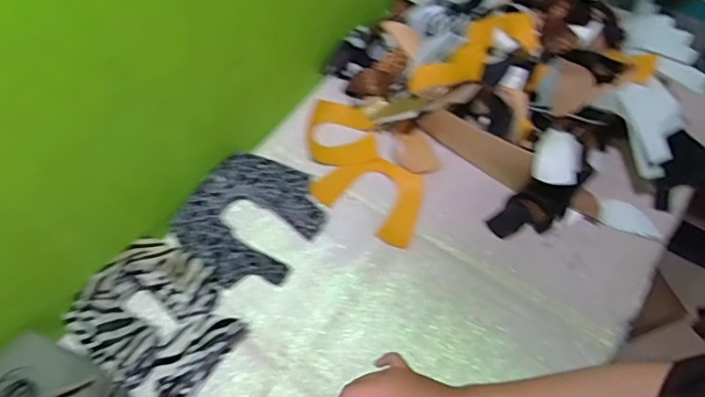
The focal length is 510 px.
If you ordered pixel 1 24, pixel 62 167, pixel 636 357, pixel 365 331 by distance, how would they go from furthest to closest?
pixel 636 357 → pixel 365 331 → pixel 62 167 → pixel 1 24

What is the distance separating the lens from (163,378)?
0.616 m

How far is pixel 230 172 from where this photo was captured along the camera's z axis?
794 mm

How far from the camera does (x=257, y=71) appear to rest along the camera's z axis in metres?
0.775

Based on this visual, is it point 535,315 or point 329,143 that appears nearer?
point 535,315

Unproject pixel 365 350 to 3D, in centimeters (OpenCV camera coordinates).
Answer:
(1.8, 19.9, 67.3)

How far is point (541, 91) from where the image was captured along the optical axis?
73.9cm

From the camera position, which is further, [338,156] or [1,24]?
[338,156]

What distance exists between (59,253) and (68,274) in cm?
4.0

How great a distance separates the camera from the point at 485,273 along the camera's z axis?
72.5 cm

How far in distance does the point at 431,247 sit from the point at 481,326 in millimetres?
131

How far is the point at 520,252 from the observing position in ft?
2.413

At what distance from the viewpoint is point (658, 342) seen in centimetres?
137.5

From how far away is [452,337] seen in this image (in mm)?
679

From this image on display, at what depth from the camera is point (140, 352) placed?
0.654m

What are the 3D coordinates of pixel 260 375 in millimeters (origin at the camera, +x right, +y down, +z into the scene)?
(-118, 227, 668)

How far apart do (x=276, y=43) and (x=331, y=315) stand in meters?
0.407

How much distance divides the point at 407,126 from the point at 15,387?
24.98 inches

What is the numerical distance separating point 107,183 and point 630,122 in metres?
0.715

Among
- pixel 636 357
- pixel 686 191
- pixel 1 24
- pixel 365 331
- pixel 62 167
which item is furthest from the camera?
pixel 636 357

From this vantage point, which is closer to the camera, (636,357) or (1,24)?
(1,24)

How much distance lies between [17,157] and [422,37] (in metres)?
0.626

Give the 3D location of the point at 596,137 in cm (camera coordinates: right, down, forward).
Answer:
(39.9, -9.9, 81.8)
